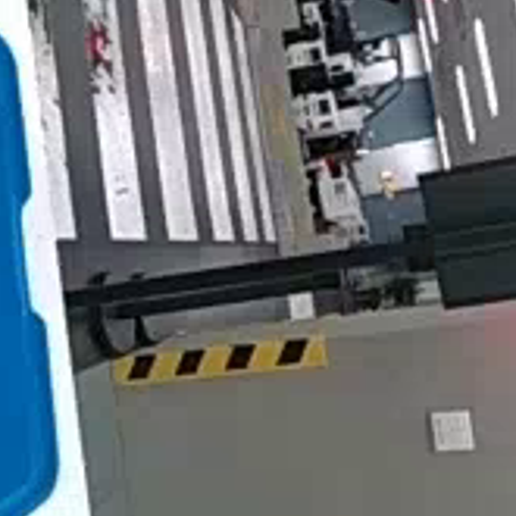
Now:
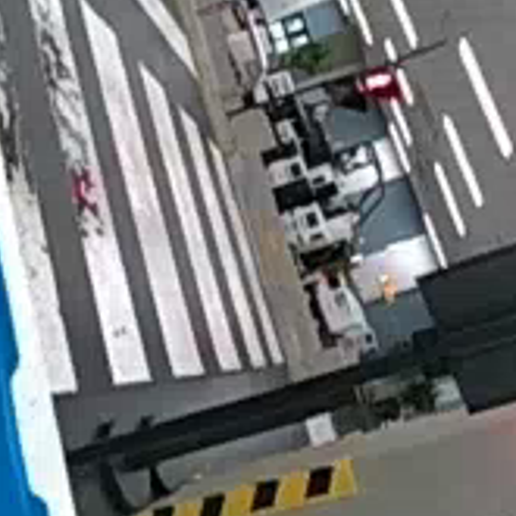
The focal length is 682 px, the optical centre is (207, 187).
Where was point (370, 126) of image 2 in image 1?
[399, 19]
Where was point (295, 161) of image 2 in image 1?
[316, 45]
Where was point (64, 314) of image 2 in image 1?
[70, 167]
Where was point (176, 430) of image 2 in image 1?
[166, 287]
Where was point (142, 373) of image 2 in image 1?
[138, 232]
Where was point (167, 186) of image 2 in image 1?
[184, 52]
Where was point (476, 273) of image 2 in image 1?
[479, 179]
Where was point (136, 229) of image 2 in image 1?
[148, 92]
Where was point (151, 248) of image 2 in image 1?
[161, 113]
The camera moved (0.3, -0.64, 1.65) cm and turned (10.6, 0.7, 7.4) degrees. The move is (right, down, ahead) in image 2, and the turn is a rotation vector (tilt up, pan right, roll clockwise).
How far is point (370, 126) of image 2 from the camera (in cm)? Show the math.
In image 1: (399, 19)
Lens distortion: small
Without the rotation = (399, 19) rotated by (-10.6, -0.7, -7.4) degrees = (370, 127)
Parallax in y = 127 - 126 = 1 px, too small to triangulate
Depth ~ 787.9 cm
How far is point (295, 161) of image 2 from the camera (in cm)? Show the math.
In image 1: (316, 45)
Lens distortion: small
Without the rotation = (316, 45) rotated by (-10.6, -0.7, -7.4) degrees = (294, 161)
Parallax in x = 294 - 295 = -1 px, too small to triangulate
Depth ~ 786.7 cm
